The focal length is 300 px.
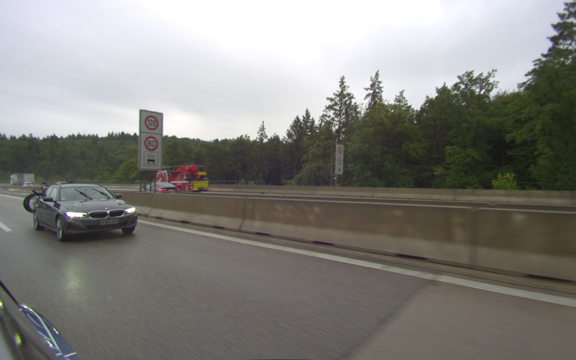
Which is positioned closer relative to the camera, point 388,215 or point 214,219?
point 388,215

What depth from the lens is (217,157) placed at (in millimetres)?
71667

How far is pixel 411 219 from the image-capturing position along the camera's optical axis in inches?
231

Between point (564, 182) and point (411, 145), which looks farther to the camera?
point (411, 145)

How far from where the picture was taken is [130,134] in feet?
47.7

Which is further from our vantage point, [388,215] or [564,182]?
[564,182]

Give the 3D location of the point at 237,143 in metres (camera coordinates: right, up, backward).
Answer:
(-10.85, 8.22, -71.00)

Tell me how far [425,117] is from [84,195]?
54110 millimetres

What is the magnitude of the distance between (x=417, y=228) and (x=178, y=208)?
876 centimetres

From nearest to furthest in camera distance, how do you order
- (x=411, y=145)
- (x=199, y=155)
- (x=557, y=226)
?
(x=557, y=226) → (x=411, y=145) → (x=199, y=155)

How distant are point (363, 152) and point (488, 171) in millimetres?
26067

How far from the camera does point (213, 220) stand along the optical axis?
994 cm

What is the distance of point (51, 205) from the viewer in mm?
9374

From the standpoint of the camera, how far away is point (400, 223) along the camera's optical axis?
600 centimetres

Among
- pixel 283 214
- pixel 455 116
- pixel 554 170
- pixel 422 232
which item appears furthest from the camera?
pixel 455 116

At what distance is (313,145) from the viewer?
229 feet

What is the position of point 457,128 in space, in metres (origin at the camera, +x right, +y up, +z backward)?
(30.64, 8.70, -52.71)

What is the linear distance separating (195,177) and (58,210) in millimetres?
21965

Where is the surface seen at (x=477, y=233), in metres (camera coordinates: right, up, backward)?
(3.33, -0.91, -5.14)

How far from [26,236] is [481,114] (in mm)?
49938

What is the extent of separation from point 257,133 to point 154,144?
54.5 m

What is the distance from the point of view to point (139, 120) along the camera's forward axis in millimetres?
14677

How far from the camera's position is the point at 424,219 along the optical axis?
5698 millimetres
